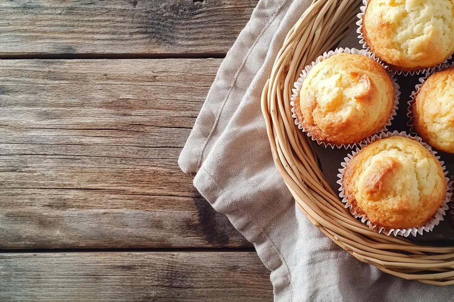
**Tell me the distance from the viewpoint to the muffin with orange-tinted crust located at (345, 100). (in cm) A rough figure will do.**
31 cm from the camera.

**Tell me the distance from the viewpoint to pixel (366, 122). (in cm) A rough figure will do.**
31 cm from the camera.

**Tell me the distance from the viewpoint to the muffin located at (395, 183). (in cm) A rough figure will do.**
29 cm from the camera.

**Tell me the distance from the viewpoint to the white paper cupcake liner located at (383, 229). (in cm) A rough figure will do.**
31 cm from the camera.

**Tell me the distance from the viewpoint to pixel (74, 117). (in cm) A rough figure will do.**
43 cm from the camera.

